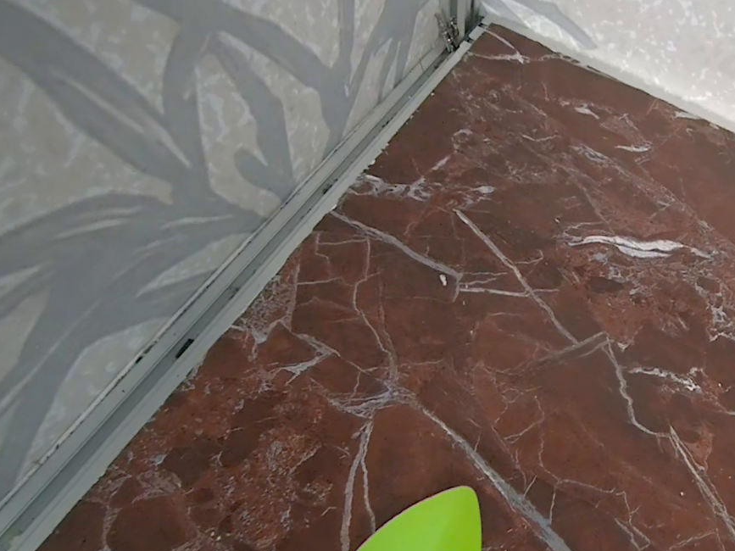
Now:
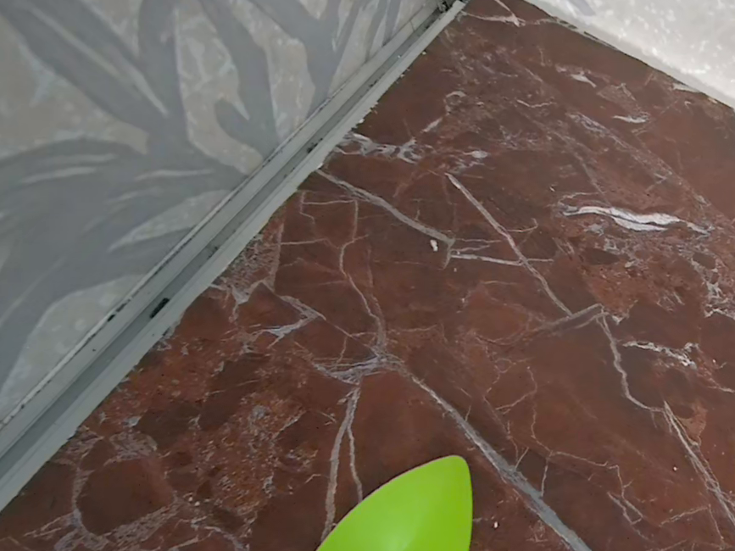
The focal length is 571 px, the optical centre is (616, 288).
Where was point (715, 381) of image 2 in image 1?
[721, 405]
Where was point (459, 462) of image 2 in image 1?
[469, 492]
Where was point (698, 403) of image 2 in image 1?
[704, 427]
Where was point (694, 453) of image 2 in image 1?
[701, 477]
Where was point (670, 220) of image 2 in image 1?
[674, 246]
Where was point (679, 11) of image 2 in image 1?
[678, 41]
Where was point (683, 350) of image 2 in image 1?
[688, 375]
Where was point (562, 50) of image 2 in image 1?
[565, 84]
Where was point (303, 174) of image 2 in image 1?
[319, 215]
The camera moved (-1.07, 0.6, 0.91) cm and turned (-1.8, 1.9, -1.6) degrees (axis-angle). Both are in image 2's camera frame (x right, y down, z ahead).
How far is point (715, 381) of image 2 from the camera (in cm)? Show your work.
Same point in image 1: (721, 405)
Lens distortion: small
With the camera's turn undone = (721, 405) rotated by (1.8, -1.9, 1.6) degrees = (698, 388)
Parallax in x = 698 − 715 = -17 px
Pixels from centre = 698 − 616 = 82 px
Depth = (focal length × move right − pixels from centre × move ahead) ÷ parallax = (571 × (-1.07) − 82 × 0.91) ÷ (-17) = (-610.97 − 74.62) ÷ (-17) = -685.59 ÷ (-17) = 40.3 cm
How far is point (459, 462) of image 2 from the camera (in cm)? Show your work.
Same point in image 1: (469, 492)
Lens distortion: small, but non-square pixels can throw off triangulation
Estimated depth ≈ 31.6 cm
